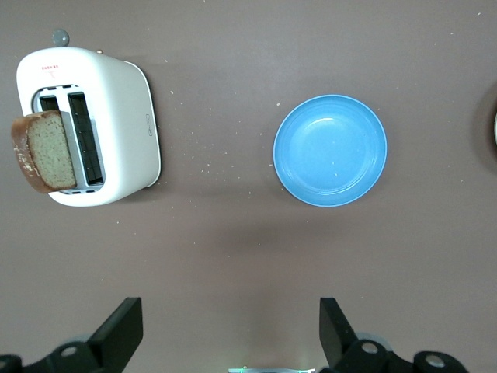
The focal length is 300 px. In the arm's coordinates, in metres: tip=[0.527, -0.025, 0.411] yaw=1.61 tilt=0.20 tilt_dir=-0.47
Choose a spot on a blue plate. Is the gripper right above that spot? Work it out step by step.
Blue plate: pixel (330, 150)
Where the gripper would land: (266, 165)
Error right in the image ~ 0.116 m
Error up in the image ~ 0.027 m
Image right, in the arm's axes = (cos(yaw), sin(yaw)) = (cos(1.61), sin(1.61)) = (-0.039, 0.999)
Image up, in the arm's axes = (-sin(yaw), cos(yaw)) = (-0.999, -0.039)
Move = error right * image right + error up * image up = 0.116 * (-0.039, 0.999) + 0.027 * (-0.999, -0.039) = (-0.031, 0.115) m
Goal = tip + move = (0.527, -0.025) + (-0.031, 0.115) = (0.496, 0.090) m
Distance to move = sqrt((-0.031)**2 + 0.115**2) = 0.119 m
Lined up (within 0.02 m)? 0.119 >= 0.02, so no
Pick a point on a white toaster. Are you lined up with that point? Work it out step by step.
White toaster: pixel (125, 116)
Where the gripper would land: (266, 165)
Error right in the image ~ -0.204 m
Error up in the image ~ 0.097 m
Image right, in the arm's axes = (cos(yaw), sin(yaw)) = (cos(1.61), sin(1.61)) = (-0.039, 0.999)
Image up, in the arm's axes = (-sin(yaw), cos(yaw)) = (-0.999, -0.039)
Move = error right * image right + error up * image up = -0.204 * (-0.039, 0.999) + 0.097 * (-0.999, -0.039) = (-0.089, -0.208) m
Goal = tip + move = (0.527, -0.025) + (-0.089, -0.208) = (0.438, -0.233) m
Distance to move = sqrt((-0.089)**2 + (-0.208)**2) = 0.226 m
Lined up (within 0.02 m)? 0.226 >= 0.02, so no
